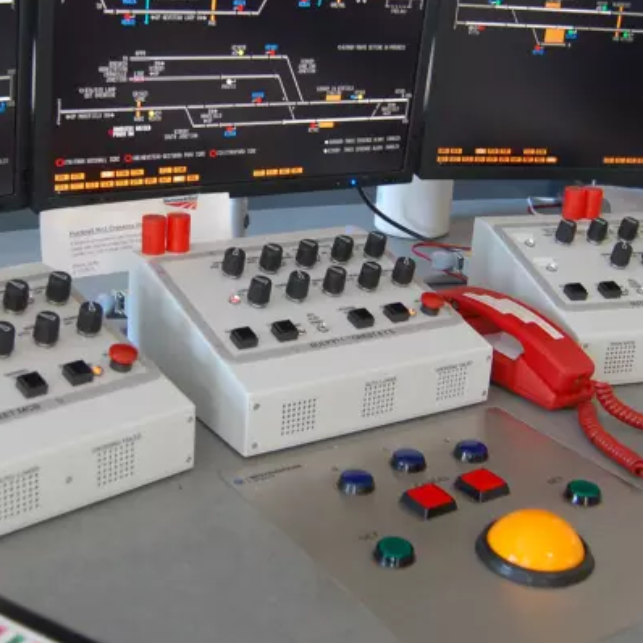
From end to end, how long is the yellow dome button @ [535, 550]? Roughly is fine. 0.1 meters
Which has the larger distance to the camera, the computer monitor @ [226, 20] or the yellow dome button @ [535, 550]? the computer monitor
